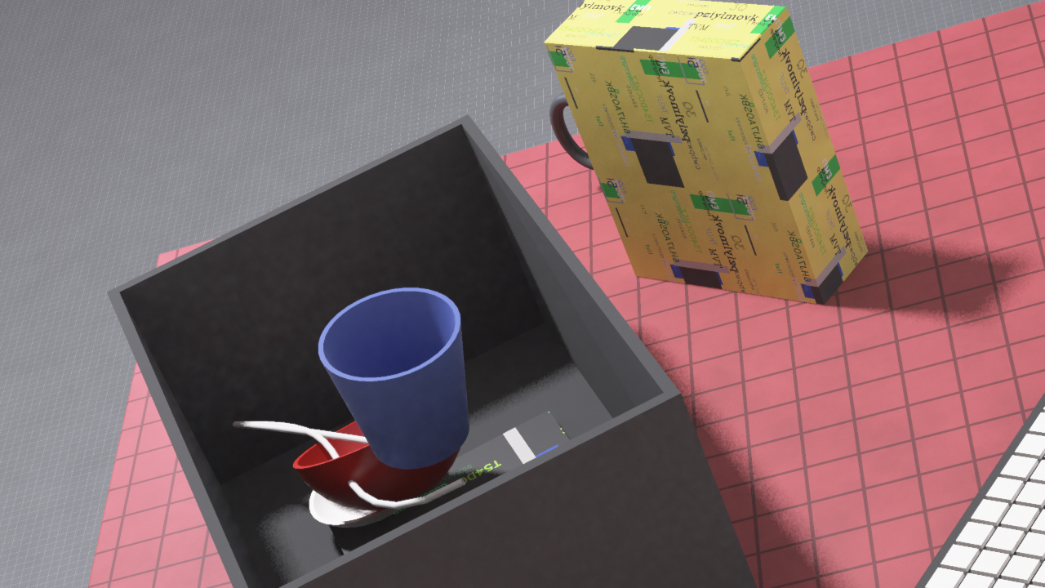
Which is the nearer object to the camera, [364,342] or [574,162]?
[364,342]

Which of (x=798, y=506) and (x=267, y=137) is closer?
(x=798, y=506)

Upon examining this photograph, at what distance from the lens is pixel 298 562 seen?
1.763 meters

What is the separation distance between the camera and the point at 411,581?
1.484 meters

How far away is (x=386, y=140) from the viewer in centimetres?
357.1

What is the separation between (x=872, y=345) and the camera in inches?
68.77

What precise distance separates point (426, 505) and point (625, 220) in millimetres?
252

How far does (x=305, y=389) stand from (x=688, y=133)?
31.2 cm

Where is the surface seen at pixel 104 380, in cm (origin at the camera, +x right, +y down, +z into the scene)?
(-50.3, 10.4, 333.5)

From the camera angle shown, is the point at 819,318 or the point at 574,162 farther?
the point at 574,162

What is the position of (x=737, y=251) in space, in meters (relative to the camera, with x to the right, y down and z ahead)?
(0.141, -0.028, 1.815)

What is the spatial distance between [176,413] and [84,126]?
2.239 meters

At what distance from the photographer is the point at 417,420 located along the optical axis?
1.588m

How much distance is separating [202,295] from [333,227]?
95 millimetres

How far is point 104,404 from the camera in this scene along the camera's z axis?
3.292 m

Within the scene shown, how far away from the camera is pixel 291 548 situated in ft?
5.832

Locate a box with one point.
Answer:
[709,144]

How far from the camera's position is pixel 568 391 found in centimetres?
181.2
